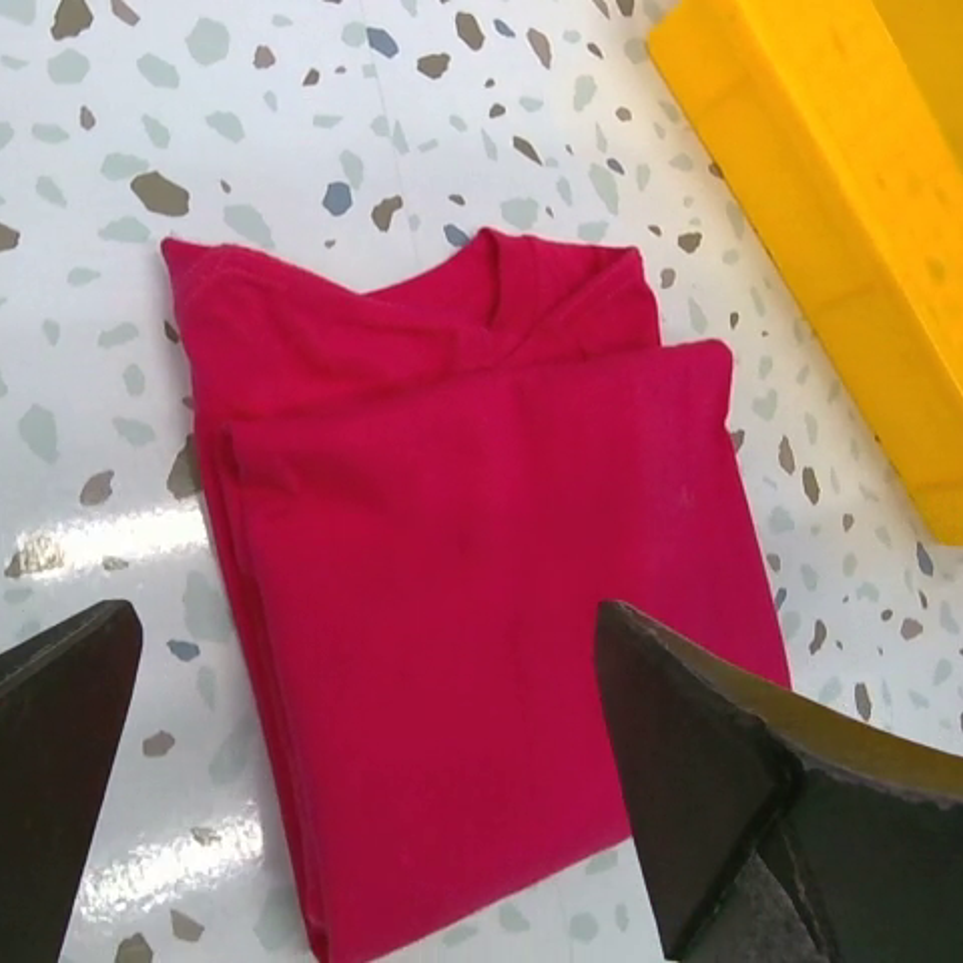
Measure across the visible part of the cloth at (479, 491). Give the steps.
Actual size ~ 24.4 cm
Opposite edges: (438, 267), (549, 870)
Size in the image = sqrt((549 - 438)**2 + (870 - 267)**2) = 613 px
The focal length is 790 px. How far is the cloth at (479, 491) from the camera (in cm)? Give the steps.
Depth = focal length * actual size / size in the image = 790 * 24.4 / 613 = 31.4 cm
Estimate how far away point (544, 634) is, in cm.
31.4
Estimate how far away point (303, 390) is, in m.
0.29
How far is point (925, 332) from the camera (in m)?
0.38
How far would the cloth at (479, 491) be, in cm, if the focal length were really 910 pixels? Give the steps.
Depth = focal length * actual size / size in the image = 910 * 24.4 / 613 = 36.2 cm
